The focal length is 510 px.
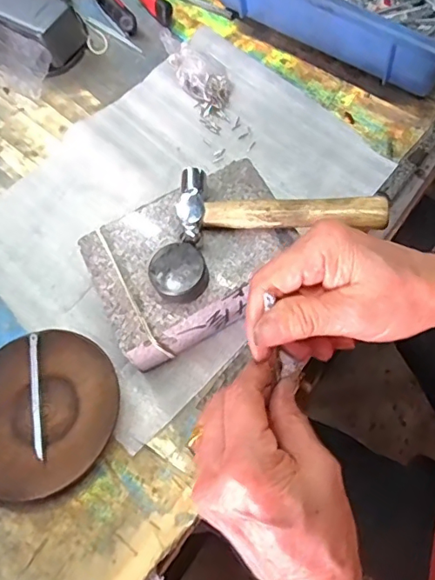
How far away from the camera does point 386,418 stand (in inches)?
35.35

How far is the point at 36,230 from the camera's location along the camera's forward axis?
466 mm

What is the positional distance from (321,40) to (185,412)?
1.261 ft

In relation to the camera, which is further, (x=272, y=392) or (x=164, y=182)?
(x=164, y=182)

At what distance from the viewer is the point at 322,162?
1.495ft

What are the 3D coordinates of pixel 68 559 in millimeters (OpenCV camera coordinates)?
(-97, 179, 373)

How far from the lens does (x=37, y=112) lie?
20.44 inches

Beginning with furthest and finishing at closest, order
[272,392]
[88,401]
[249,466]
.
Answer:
[88,401] → [272,392] → [249,466]

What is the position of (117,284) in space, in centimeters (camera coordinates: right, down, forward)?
(-6.9, -0.5, 37.3)

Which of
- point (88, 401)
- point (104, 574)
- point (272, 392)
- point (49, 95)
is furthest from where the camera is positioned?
point (49, 95)

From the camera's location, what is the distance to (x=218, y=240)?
0.375m

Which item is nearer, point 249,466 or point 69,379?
point 249,466

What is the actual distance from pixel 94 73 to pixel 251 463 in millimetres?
459

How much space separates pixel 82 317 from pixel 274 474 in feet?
0.799

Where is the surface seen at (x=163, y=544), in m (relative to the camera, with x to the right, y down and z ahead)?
(-0.034, 0.169, 0.363)

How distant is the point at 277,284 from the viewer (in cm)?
26.1

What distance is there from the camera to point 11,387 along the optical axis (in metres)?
0.413

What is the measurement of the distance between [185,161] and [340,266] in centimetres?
26.9

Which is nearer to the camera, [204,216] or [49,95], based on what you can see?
[204,216]

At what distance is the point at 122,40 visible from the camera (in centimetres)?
55.3

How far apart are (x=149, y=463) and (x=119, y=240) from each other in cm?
16.3

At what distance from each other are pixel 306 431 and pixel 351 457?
0.781 ft

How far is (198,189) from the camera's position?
1.233ft
